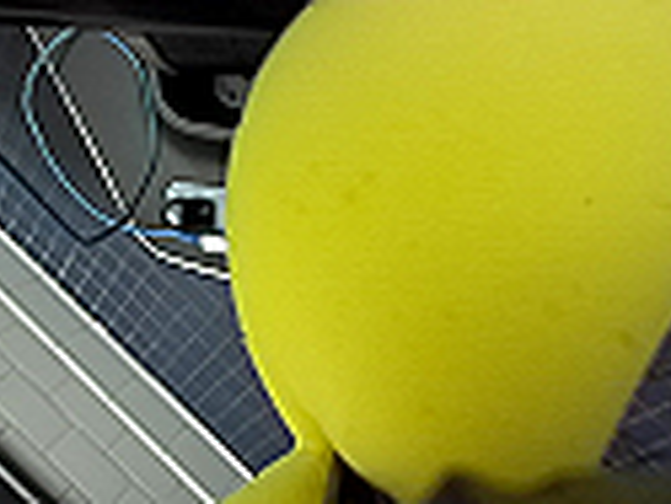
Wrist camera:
Operator: From the camera, how far is the spot at (217,372)? Report lengths in cm.
Robot: 94.7 centimetres
Operator: Work out how far the dark floor at (147,324) is from the spot at (18,147). Report lengths in cm.
Robot: 43.5 centimetres
Operator: What's the distance to the dark floor at (147,324) from the camera position? Report lengths in cm.
Robot: 96.1 centimetres
